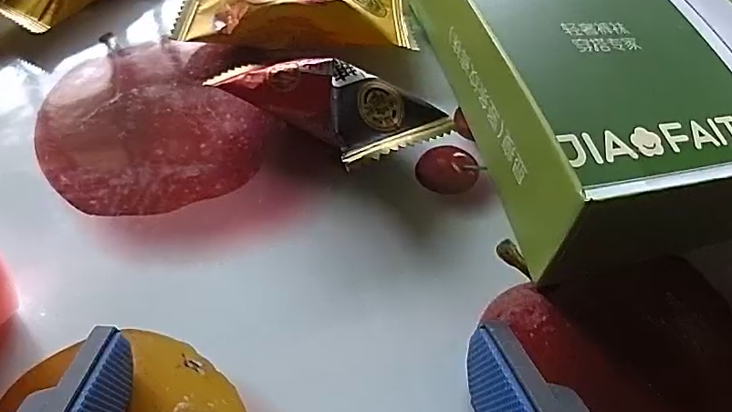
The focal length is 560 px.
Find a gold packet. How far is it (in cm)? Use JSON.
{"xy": [259, 11], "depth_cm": 17.7}
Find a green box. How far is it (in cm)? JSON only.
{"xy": [644, 106], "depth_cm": 16.6}
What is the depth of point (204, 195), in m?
0.151
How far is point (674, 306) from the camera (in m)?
0.123
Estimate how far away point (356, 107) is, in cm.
14.2
